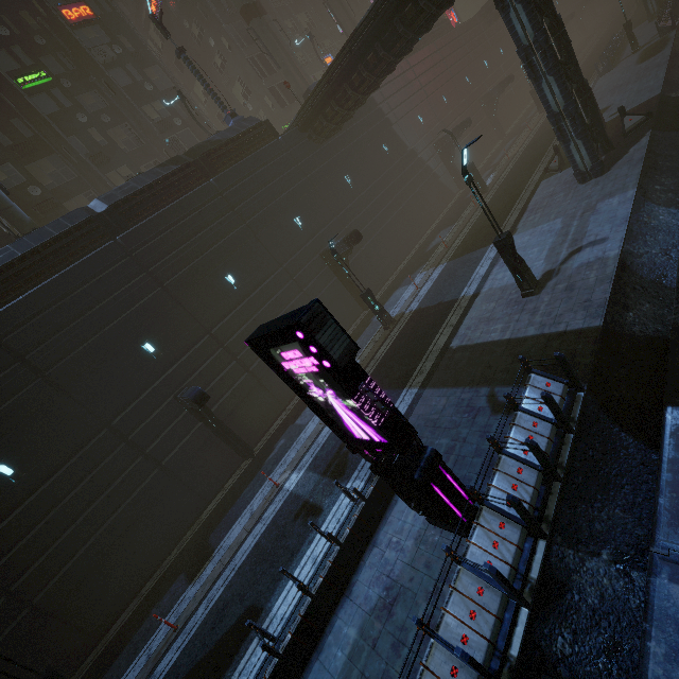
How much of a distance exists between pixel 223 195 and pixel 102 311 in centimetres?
885

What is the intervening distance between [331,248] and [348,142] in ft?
42.8

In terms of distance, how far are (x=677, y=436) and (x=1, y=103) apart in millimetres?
37952

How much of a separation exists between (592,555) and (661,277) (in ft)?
28.7

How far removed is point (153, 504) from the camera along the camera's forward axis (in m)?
15.3

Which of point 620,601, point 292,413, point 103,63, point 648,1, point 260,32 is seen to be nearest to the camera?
point 620,601

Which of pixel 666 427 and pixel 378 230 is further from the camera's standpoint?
pixel 378 230

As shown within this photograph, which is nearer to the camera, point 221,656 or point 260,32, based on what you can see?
point 221,656

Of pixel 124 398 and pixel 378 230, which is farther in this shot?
pixel 378 230

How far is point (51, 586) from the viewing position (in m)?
13.0

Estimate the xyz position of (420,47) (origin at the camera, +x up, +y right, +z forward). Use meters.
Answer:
(28.38, 7.88, 32.97)

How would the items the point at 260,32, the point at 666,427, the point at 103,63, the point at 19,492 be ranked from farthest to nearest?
1. the point at 260,32
2. the point at 103,63
3. the point at 19,492
4. the point at 666,427

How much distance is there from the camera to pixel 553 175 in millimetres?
19766

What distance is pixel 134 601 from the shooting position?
46.8ft

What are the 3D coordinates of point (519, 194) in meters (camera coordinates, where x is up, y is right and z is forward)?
(8.98, 11.15, 21.05)

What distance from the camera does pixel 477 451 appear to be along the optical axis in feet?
28.7

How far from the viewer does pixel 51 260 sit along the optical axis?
14617 mm

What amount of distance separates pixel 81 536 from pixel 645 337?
20654 millimetres

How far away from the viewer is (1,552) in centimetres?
1234

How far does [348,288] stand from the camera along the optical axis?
74.7 feet

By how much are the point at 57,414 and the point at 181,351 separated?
534cm

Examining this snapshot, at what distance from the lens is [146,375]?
15.9 metres

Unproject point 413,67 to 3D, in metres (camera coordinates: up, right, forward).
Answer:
(24.99, 6.77, 31.17)
